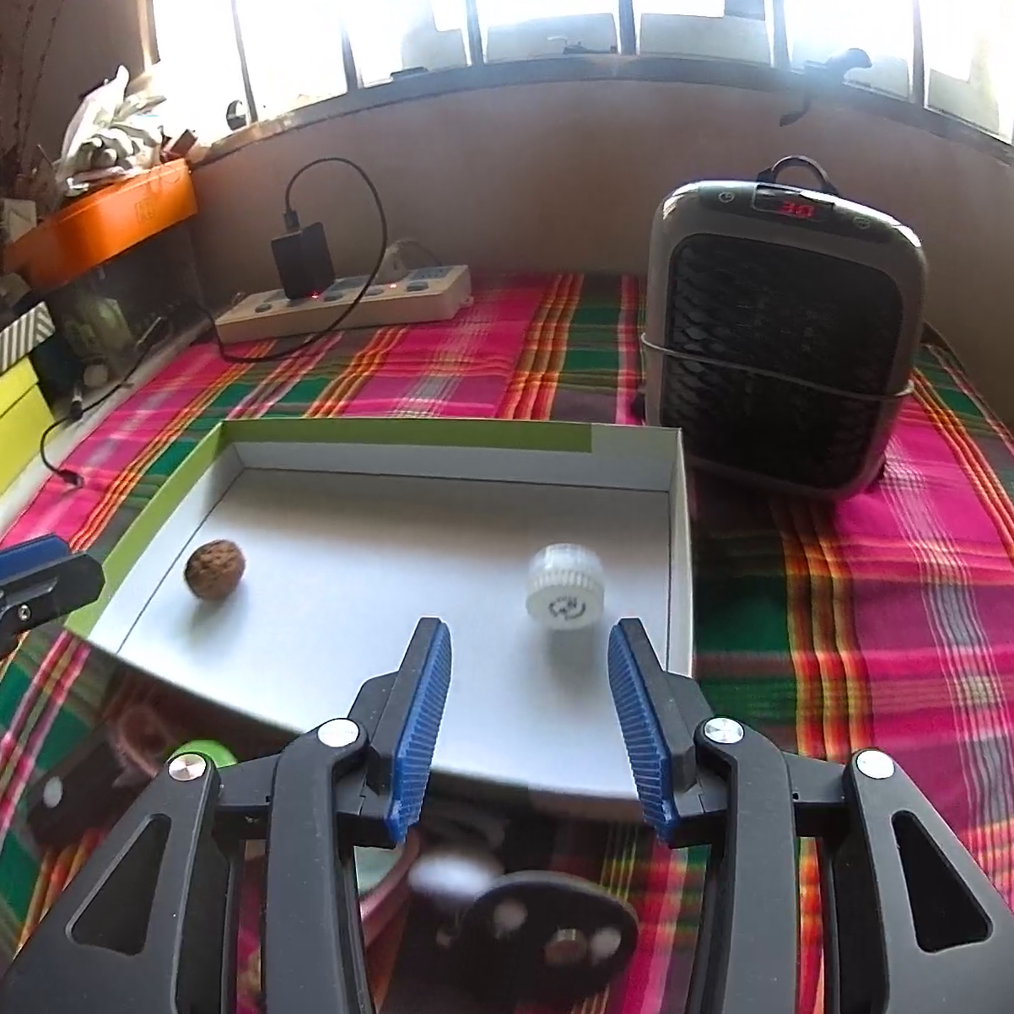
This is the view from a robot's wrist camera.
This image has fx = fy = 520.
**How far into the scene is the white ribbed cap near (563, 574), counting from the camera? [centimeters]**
16.9 cm.

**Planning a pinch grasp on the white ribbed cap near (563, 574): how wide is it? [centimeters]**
2.5 cm.

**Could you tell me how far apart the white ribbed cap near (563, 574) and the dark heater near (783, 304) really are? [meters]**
0.128 m.

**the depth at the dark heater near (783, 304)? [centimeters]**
16.6 cm.

